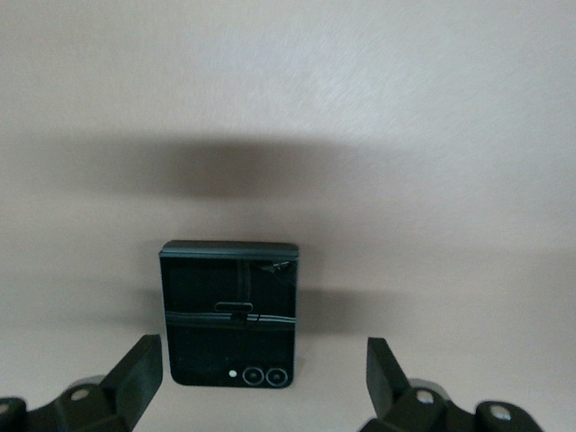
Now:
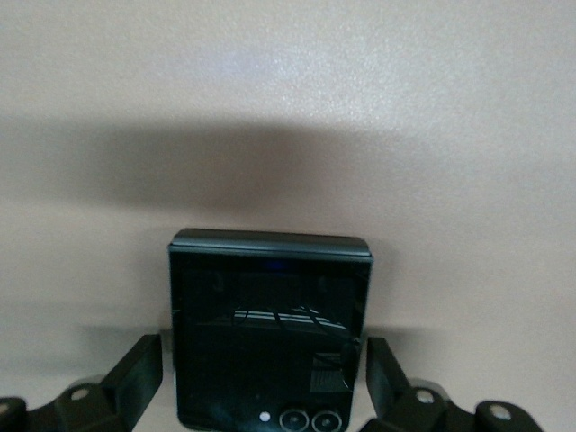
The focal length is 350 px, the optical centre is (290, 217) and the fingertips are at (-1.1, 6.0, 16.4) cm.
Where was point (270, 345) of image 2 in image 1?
[232, 319]
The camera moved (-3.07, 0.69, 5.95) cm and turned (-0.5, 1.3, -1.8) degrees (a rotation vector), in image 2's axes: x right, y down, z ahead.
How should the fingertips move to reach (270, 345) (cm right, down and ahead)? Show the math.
In image 1: (232, 319)
Lens distortion: small
Without the rotation = (232, 319) rotated by (0.5, -1.3, 1.8) degrees = (221, 314)
Parallax in x = 221 - 270 = -49 px
Pixels from centre = 221 - 290 = -69 px
Depth = (focal length × move right - pixels from centre × move ahead) / parallax = (350 × (-3.07) - (-69) × 5.95) / (-49) = (-1074.5 - (-410.55)) / (-49) = -663.95 / (-49) = 13.6 cm
Right of the camera = (x - centre x) × depth / focal length = (270 - 290) × 13.6 / 350 = -0.8 cm
Down from the camera = (y - centre y) × depth / focal length = (345 - 217) × 13.6 / 350 = 5.0 cm
Offset = (right, down, depth) - fingertips = (-0.8, 5.0, 13.6) - (-1.1, 6.0, 16.4) = (0.3, -1.0, -2.8) cm
If I closed now, would that point be between the fingertips? maybe
